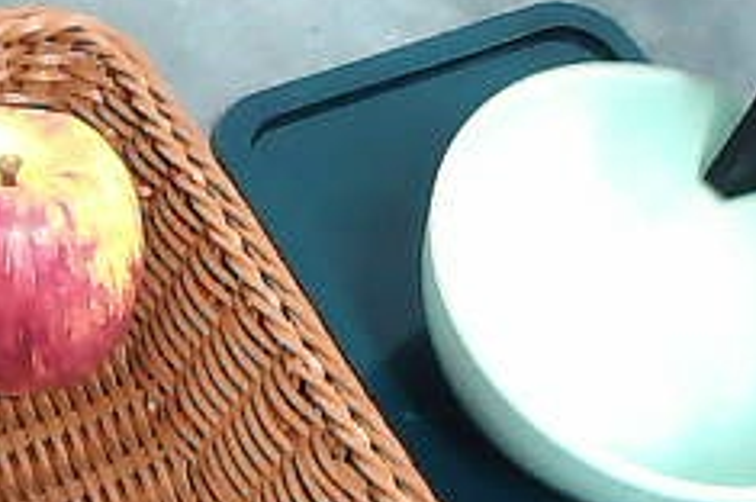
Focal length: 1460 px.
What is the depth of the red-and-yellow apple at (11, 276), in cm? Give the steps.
Real span ~ 7.6 cm
Opposite edges: (11, 107), (11, 390)
Apparent span = 390 - 107 = 283 px
Depth = focal length * real span / apparent span = 1460 * 7.6 / 283 = 39.2 cm
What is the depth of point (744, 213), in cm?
44.5
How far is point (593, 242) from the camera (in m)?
0.463
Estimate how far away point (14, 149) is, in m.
0.380
